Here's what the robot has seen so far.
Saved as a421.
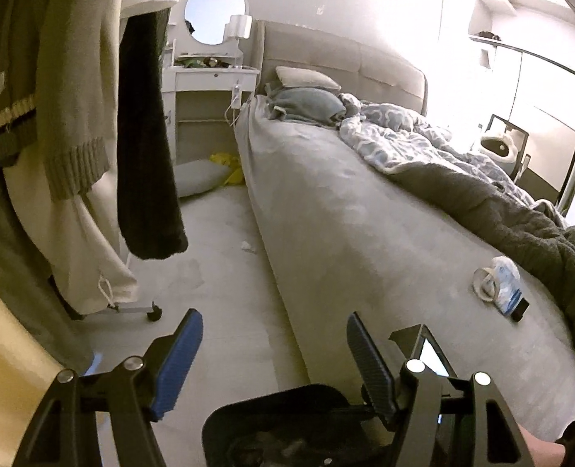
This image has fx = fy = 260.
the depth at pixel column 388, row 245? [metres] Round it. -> roughly 0.40 metres
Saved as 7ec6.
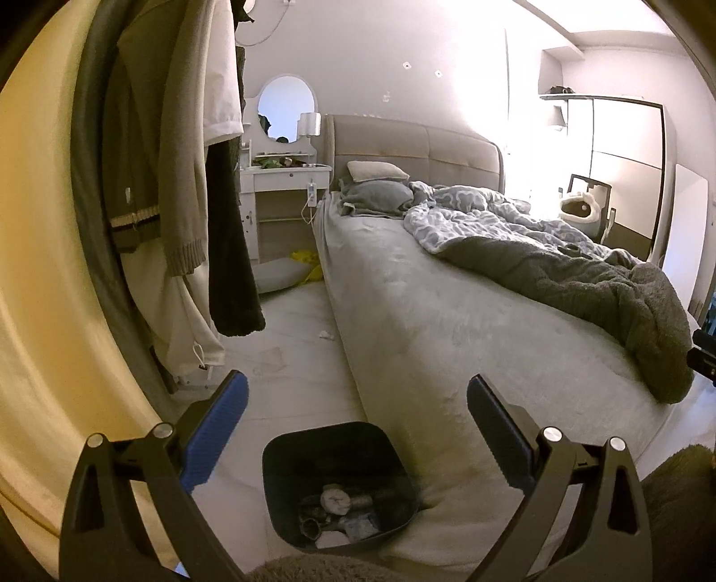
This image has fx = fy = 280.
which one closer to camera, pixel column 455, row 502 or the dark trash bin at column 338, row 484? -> pixel column 455, row 502
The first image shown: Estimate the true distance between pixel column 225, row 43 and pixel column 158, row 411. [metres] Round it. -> roughly 1.86 metres
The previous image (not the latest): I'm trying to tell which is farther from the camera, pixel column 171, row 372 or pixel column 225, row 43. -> pixel column 225, row 43
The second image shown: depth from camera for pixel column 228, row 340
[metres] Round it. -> roughly 1.07 metres
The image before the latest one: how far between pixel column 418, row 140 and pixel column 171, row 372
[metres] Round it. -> roughly 1.38 metres
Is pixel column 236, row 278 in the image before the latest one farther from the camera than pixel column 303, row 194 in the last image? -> no
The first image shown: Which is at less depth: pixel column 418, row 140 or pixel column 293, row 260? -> pixel column 293, row 260
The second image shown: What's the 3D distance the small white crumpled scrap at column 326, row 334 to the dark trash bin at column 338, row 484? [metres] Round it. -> roughly 0.70 metres
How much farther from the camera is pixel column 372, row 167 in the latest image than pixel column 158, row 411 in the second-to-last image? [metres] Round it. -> 1.49 metres
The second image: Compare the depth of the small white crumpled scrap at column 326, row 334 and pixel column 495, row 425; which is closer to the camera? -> pixel column 495, row 425
